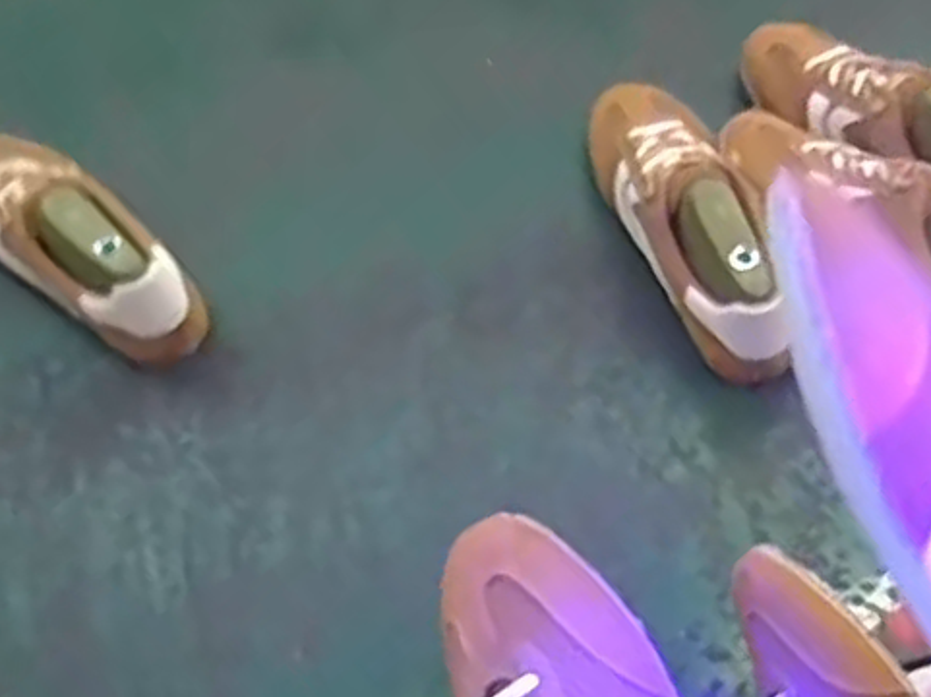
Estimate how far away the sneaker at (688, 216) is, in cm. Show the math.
Opposite edges: (610, 87), (786, 371)
Actual size across the view ≈ 22.7 cm
Size in pixels = √((786 - 610)² + (371 - 87)²) = 334 px
Focal length ≈ 1190 px
Depth = focal length × actual size / size in pixels = 1190 × 22.7 / 334 = 80.9 cm
